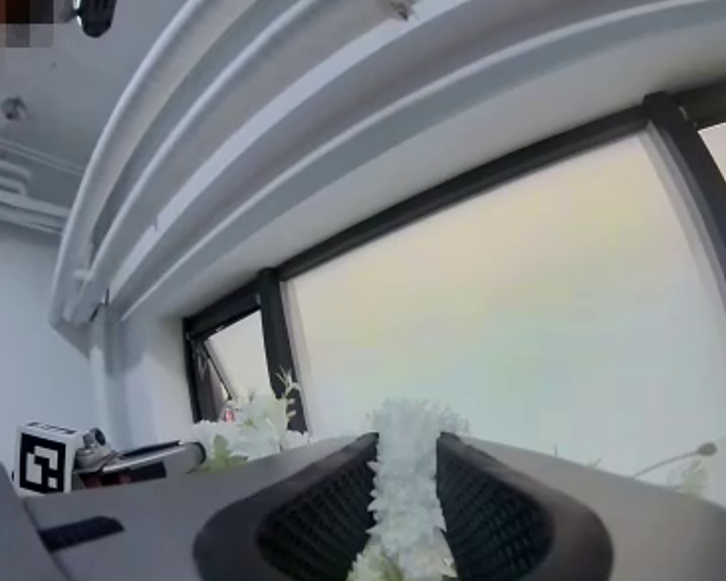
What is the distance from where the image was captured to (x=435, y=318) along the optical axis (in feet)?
3.224

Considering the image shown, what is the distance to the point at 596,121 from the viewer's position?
64.3 cm

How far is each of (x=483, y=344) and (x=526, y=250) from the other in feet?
1.060

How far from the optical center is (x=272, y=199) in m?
0.989

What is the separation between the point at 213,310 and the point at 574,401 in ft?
5.583

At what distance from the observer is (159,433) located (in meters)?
1.485

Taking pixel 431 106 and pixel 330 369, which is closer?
pixel 431 106

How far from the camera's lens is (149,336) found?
160.9 cm

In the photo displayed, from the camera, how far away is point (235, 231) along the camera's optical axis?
1.100 metres

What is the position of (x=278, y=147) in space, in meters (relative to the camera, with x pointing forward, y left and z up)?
(0.912, 0.281, 0.456)

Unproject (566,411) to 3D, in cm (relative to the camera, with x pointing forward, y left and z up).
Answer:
(71.4, -57.9, -36.2)

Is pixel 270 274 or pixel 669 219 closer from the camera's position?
pixel 669 219

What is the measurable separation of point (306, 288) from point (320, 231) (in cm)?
32.6

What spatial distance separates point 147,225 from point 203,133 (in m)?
0.554

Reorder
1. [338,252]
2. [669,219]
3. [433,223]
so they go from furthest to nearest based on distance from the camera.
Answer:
[338,252] > [433,223] > [669,219]

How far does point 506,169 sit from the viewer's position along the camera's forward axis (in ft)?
2.645

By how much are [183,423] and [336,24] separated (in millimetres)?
1991

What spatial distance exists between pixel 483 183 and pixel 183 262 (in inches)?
52.28

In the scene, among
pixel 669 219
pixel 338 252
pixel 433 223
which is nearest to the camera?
pixel 669 219

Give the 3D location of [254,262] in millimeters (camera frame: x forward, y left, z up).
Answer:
(1271, 464, 117)

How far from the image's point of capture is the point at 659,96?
1.647 ft

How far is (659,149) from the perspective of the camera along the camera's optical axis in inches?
22.24

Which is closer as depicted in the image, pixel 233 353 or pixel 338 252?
pixel 338 252
